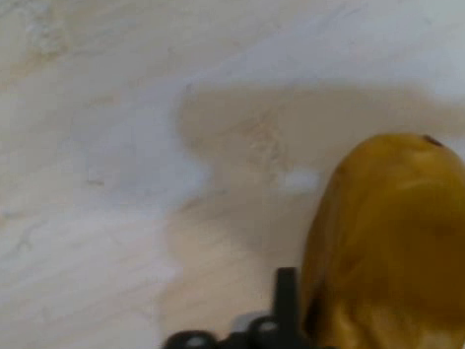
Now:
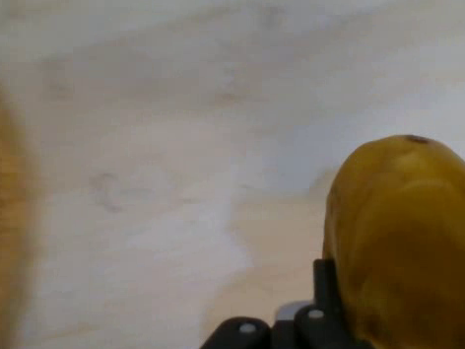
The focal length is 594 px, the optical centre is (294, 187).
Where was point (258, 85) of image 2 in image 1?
[81, 32]
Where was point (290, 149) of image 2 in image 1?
[147, 119]
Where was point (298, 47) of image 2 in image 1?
out of view
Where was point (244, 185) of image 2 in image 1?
[93, 180]
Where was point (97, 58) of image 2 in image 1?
out of view
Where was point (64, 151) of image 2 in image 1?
out of view
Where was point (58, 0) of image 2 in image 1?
out of view
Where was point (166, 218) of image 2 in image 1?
out of view
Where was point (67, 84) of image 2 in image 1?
out of view
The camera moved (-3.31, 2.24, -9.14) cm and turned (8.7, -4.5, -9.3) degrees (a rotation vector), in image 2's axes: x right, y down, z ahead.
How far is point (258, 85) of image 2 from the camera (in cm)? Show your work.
In image 1: (81, 32)
Lens distortion: small
Without the rotation = (81, 32) rotated by (-8.7, 4.5, 9.3) degrees = (157, 101)
Disparity in x = 157 - 258 = -101 px
Pixels from centre = 157 - 294 = -137 px
Depth = (focal length * move right - pixels from centre * move ahead) / disparity = (594 * (-3.31) - (-137) * (-9.14)) / (-101) = (-1966.14 - 1252.18) / (-101) = -3218.32 / (-101) = 31.9 cm
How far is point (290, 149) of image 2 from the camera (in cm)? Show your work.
In image 1: (147, 119)
Lens distortion: small
Without the rotation = (147, 119) rotated by (-8.7, 4.5, 9.3) degrees = (202, 191)
Disparity in x = 202 - 290 = -88 px
Pixels from centre = 202 - 294 = -92 px
Depth = (focal length * move right - pixels from centre * move ahead) / disparity = (594 * (-3.31) - (-92) * (-9.14)) / (-88) = (-1966.14 - 840.88) / (-88) = -2807.02 / (-88) = 31.9 cm
